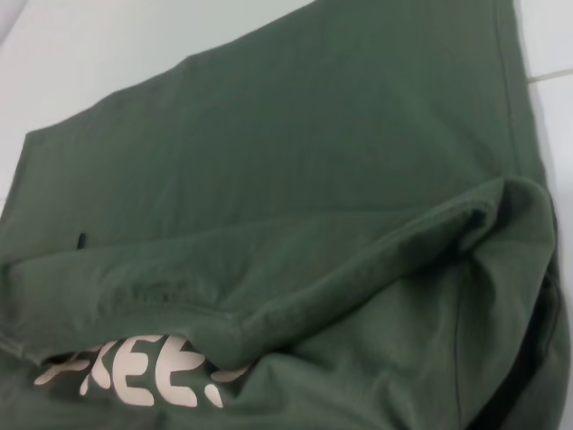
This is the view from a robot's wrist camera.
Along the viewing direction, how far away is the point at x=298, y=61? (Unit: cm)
about 45.9 cm
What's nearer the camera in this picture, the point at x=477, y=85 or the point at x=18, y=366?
the point at x=477, y=85
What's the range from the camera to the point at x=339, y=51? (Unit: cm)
about 43.8 cm
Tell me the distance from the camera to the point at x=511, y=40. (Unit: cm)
about 35.2 cm
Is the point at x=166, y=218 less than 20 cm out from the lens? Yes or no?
no
